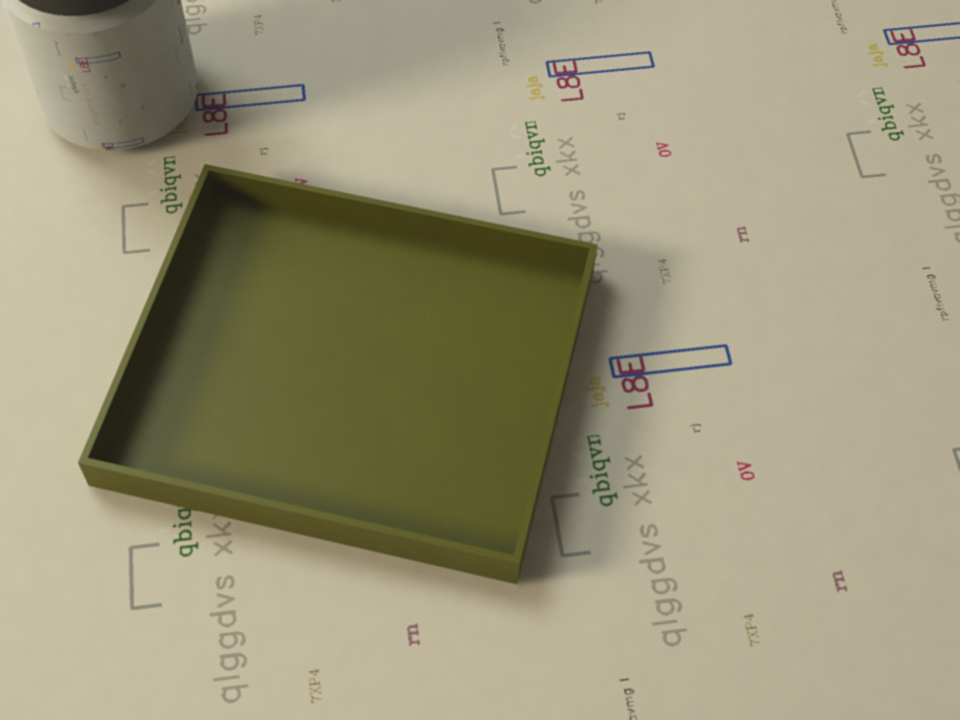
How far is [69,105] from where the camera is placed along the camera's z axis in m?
0.669

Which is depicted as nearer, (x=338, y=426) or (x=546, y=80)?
(x=338, y=426)

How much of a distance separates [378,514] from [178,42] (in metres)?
0.233

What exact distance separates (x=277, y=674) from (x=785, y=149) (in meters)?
0.337

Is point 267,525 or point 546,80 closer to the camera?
point 267,525

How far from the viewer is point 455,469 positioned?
614 mm

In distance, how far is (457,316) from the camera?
2.141 feet

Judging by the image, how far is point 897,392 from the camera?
64.0 cm

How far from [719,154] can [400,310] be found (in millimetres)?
172

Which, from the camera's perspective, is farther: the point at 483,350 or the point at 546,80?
the point at 546,80

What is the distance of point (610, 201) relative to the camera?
68.9 cm

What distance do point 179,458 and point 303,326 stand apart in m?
0.079

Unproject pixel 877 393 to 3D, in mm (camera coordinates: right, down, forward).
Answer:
(168, 14, 640)

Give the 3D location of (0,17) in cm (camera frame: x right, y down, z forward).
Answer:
(-23.5, -16.8, 74.1)

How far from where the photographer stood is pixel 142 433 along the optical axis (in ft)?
2.036

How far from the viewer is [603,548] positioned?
0.601 metres

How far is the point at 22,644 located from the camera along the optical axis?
22.70 inches
